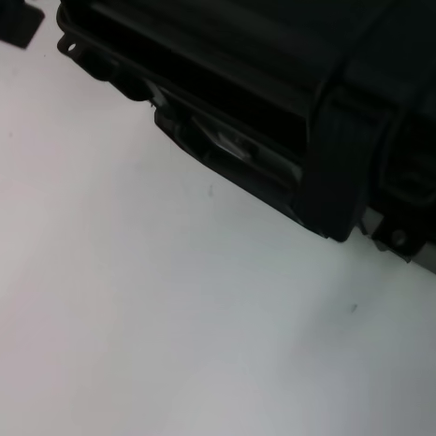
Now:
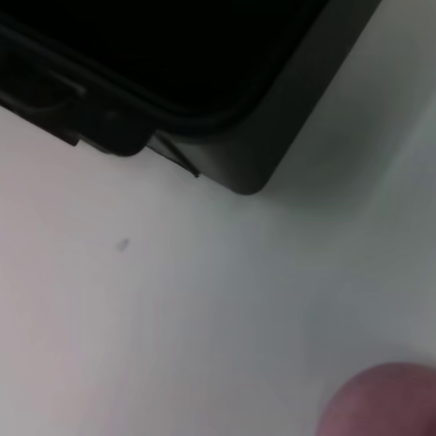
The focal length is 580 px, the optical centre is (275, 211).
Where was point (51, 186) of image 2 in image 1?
[303, 264]
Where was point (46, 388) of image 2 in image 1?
[298, 407]
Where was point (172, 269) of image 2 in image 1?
[389, 329]
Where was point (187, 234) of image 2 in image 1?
[400, 304]
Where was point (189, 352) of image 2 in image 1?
[401, 391]
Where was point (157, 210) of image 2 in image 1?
[378, 285]
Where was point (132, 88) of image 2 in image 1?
[416, 216]
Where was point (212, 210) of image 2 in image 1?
[419, 287]
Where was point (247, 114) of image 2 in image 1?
out of view
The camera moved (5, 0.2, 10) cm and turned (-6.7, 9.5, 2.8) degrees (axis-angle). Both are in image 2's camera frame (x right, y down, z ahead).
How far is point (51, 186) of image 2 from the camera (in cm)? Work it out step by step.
In image 1: (303, 264)
Lens distortion: small
Without the rotation = (303, 264) rotated by (6.7, -9.5, -2.8) degrees = (207, 197)
Shift in x = 207 − 51 = 156 px
Pixels from centre = 207 − 275 = -68 px
Depth = (focal length × move right − pixels from centre × move ahead) / shift = (580 × 5 − (-68) × 10) / 156 = (2900 − (-680)) / 156 = 3580 / 156 = 22.9 cm
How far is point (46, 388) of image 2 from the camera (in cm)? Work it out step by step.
In image 1: (298, 407)
Lens distortion: small
Without the rotation = (298, 407) rotated by (6.7, -9.5, -2.8) degrees = (210, 336)
Shift in x = 210 − 46 = 164 px
Pixels from centre = 210 − 275 = -65 px
Depth = (focal length × move right − pixels from centre × move ahead) / shift = (580 × 5 − (-65) × 10) / 164 = (2900 − (-650)) / 164 = 3550 / 164 = 21.6 cm
